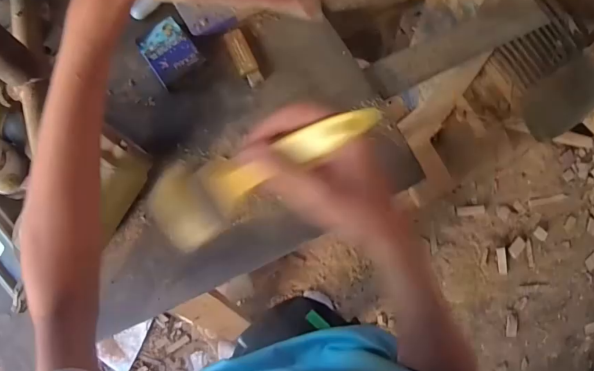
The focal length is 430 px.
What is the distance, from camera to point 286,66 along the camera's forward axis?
51.7 centimetres

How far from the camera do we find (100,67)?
0.211m

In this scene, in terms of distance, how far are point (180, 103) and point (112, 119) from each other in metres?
0.095

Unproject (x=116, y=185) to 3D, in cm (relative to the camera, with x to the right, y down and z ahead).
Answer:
(-18.4, 0.0, 40.9)

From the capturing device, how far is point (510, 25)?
0.522 meters

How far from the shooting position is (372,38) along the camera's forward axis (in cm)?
93.4

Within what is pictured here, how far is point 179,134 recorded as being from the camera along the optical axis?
494mm

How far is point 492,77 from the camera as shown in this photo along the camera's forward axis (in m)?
0.856

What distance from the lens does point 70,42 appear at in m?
0.193

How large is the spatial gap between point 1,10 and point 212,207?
34.0cm

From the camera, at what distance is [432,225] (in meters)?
1.287

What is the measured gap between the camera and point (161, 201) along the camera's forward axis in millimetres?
329

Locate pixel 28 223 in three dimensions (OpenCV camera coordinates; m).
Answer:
(-0.166, 0.024, 0.227)

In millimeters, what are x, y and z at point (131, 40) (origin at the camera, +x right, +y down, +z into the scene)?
(-221, -198, 520)

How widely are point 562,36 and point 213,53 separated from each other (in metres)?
0.684
